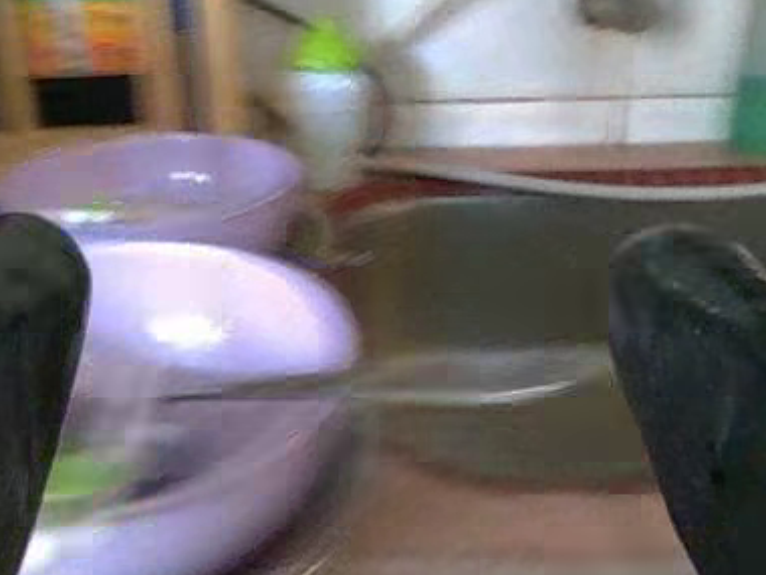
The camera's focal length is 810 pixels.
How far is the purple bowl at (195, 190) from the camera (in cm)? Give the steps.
Physical size ≈ 14.6 cm
Endpoints: (0, 179), (302, 197)
Size in the image = √((302 - 0)² + (197 - 179)²) = 303 px
Depth = focal length · physical size / size in the image = 810 · 14.6 / 303 = 39.0 cm
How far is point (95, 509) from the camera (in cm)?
18.9
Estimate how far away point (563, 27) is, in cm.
61.1
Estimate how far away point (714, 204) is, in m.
0.552
